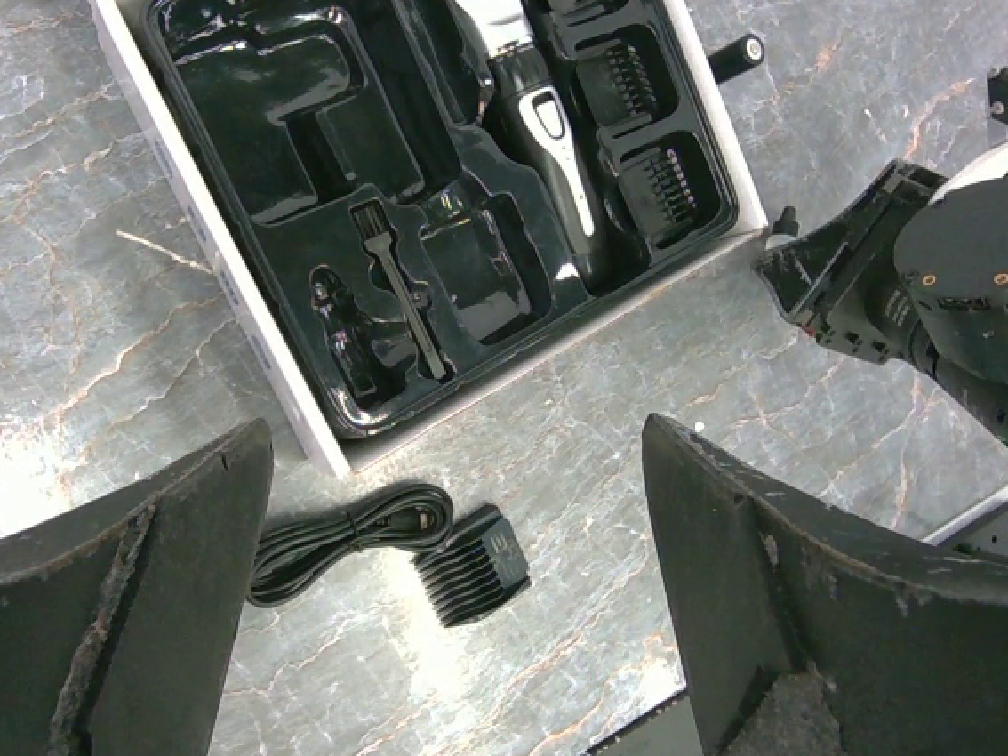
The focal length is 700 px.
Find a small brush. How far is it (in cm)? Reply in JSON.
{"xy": [372, 225], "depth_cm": 29.8}
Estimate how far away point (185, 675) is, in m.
0.102
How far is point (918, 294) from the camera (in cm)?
26.8
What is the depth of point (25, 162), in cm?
28.9
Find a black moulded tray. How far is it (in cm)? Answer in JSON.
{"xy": [324, 79], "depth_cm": 33.1}
